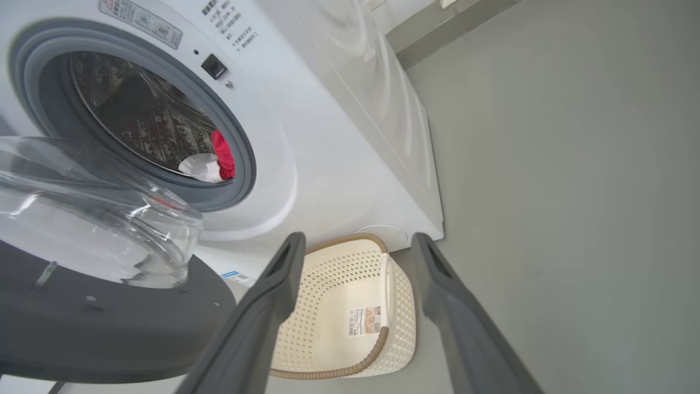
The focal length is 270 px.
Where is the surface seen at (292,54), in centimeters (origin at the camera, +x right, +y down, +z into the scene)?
(-5.8, -14.5, 26.9)

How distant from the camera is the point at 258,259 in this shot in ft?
2.10

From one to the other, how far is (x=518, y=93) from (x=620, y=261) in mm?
426

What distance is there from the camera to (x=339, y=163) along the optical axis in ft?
1.25

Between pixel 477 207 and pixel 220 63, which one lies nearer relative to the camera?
pixel 220 63

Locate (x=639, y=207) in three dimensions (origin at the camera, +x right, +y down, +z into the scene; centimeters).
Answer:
(41.1, 1.3, 36.4)

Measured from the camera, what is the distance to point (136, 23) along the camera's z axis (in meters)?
0.27

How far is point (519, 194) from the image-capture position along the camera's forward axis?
1.591 feet

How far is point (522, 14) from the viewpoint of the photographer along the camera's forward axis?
76.1 cm

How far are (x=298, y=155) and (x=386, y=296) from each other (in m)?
0.23

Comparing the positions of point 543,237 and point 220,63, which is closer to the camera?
point 220,63

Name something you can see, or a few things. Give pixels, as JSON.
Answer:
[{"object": "pale wall", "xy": [404, 12]}]

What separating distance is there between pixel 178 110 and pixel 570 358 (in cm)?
89.4

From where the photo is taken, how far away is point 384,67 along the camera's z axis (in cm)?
54.1

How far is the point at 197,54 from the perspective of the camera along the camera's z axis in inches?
11.54

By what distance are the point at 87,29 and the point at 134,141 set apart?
0.31m

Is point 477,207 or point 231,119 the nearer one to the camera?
point 231,119

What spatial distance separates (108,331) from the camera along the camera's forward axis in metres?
0.21
